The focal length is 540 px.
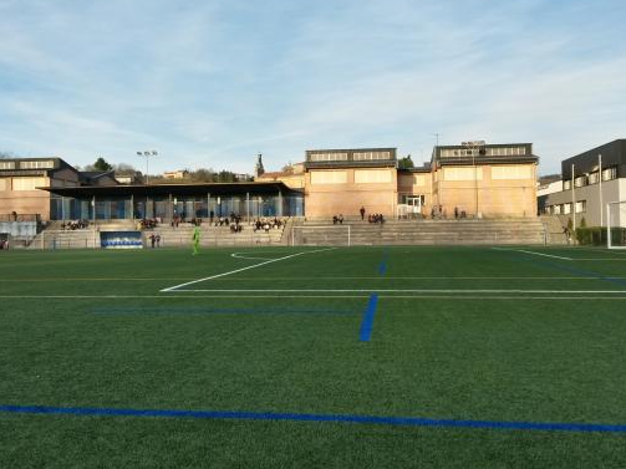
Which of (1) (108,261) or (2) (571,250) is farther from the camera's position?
(2) (571,250)

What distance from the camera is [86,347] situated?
6.04 metres

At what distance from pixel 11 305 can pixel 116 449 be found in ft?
23.9

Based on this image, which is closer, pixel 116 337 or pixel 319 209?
pixel 116 337

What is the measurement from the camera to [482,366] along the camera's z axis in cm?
511

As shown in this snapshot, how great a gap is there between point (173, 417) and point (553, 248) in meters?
33.5

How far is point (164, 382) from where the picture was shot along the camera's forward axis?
467 cm

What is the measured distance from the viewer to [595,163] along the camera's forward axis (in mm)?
58439

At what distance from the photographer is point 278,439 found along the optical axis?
343 cm

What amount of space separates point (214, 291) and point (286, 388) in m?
6.83

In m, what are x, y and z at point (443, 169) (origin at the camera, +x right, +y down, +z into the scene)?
(14.91, -7.39, 61.16)

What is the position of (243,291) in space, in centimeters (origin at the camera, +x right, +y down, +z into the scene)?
(-142, 117, 1097)

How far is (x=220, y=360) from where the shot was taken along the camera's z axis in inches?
214

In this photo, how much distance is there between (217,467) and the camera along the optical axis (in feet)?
10.0

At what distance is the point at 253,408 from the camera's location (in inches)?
157

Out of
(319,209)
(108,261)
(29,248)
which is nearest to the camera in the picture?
(108,261)

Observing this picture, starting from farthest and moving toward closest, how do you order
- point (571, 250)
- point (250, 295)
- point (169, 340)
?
point (571, 250) > point (250, 295) > point (169, 340)

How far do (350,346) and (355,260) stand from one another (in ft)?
50.7

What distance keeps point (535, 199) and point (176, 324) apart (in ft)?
196

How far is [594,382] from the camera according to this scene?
4556 millimetres

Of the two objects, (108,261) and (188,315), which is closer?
(188,315)

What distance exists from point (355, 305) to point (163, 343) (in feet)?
12.2

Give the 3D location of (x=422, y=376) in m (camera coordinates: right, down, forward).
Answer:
(0.97, 1.26, 4.80)
